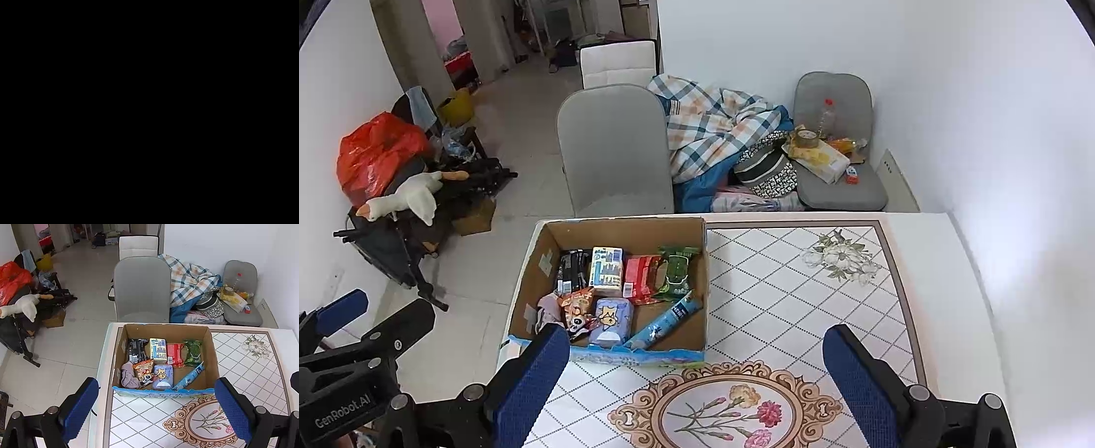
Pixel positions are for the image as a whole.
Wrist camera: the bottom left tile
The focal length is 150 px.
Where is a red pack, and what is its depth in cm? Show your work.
Position in the image: (175, 354)
Edges: (175, 343), (175, 367)
Apparent size = 367 - 343 = 24 px
True size ≈ 9.2 cm
Distance from the camera = focal length × true size / apparent size = 150 × 9.2 / 24 = 57.5 cm
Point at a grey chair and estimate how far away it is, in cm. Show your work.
Position in the image: (142, 291)
Edges: (114, 289), (170, 289)
Apparent size = 170 - 114 = 56 px
True size ≈ 36.8 cm
Distance from the camera = focal length × true size / apparent size = 150 × 36.8 / 56 = 98.6 cm
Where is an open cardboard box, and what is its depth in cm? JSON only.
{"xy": [212, 355], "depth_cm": 48.7}
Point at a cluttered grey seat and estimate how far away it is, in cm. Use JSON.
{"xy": [242, 319], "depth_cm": 109.5}
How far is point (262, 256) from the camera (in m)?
0.946
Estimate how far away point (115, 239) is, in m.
2.922
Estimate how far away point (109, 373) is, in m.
0.541
